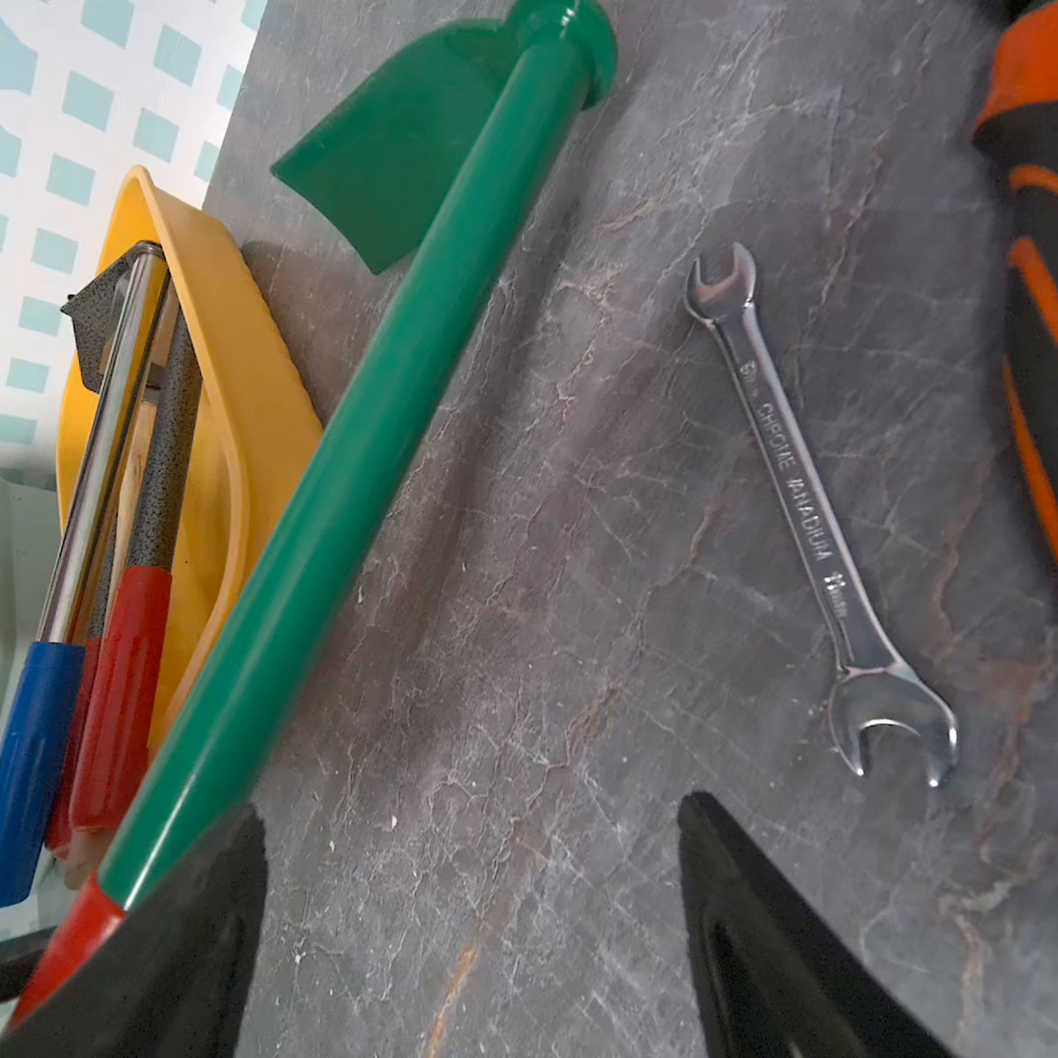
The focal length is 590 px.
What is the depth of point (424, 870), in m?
0.241
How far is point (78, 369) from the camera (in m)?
0.484
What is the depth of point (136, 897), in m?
0.120
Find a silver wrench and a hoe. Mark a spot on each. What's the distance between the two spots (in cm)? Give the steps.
Silver wrench: pixel (815, 523), depth ≈ 14.9 cm
Hoe: pixel (367, 439), depth ≈ 14.4 cm
Gap across the image ≈ 11.4 cm
Depth gap = 14.9 - 14.4 = 0.5 cm
Straight-line distance = √(gap across the image² + depth gap²) = √(11.4² + 0.5²) = 11.4 cm
